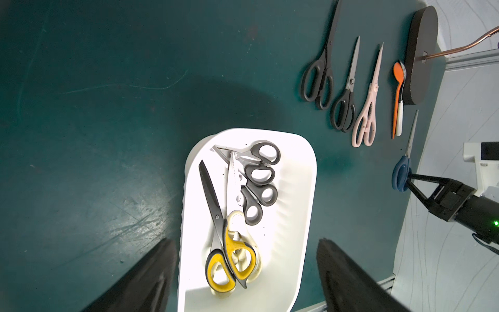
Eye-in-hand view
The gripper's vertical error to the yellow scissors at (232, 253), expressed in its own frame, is 13.5 cm down.
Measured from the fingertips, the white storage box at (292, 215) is 16.7 cm away.
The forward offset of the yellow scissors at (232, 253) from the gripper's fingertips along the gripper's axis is 9.1 cm.
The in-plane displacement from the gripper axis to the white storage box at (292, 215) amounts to 6.3 cm right and 9.9 cm down.
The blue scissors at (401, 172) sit 43.0 cm from the gripper's fingertips.
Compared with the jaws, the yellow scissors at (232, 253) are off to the left.
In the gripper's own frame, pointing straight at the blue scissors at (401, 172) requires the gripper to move down.
